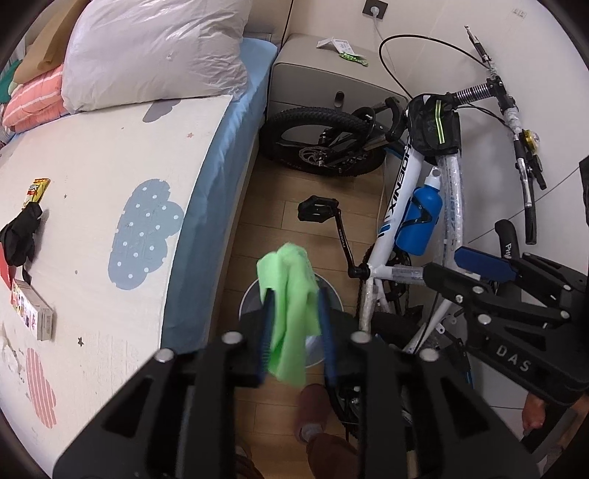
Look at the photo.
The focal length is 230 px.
the spot at pixel (204, 67) distance from viewpoint: 30 cm
the spot at pixel (336, 95) farther than the spot at pixel (461, 179) by: 25 cm
the spot at pixel (360, 136) depth (from camera): 56 cm
the spot at pixel (115, 315) camera range: 20 cm
camera range to the spot at pixel (472, 341): 7 cm
the spot at pixel (368, 194) depth (from camera): 94 cm
true distance the spot at pixel (115, 315) to the spot at pixel (336, 95): 75 cm
